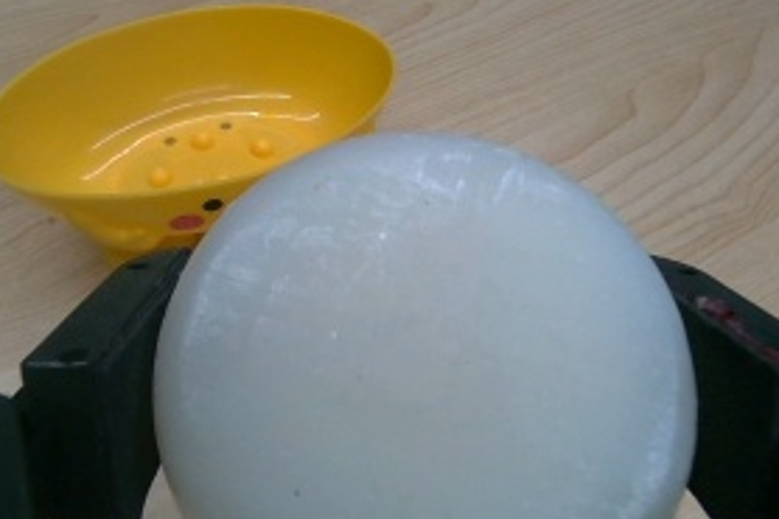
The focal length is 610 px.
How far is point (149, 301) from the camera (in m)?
0.08
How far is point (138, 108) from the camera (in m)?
0.21
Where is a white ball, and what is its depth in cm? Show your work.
Position in the image: (427, 394)
Endpoints: (158, 361), (687, 361)
Size in the image = 687 - 158 = 529 px
Actual size ≈ 6.4 cm
Depth = focal length × actual size / size in the image = 610 × 6.4 / 529 = 7.4 cm
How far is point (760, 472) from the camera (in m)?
0.07
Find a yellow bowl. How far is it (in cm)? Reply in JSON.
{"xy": [149, 119], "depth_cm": 20.9}
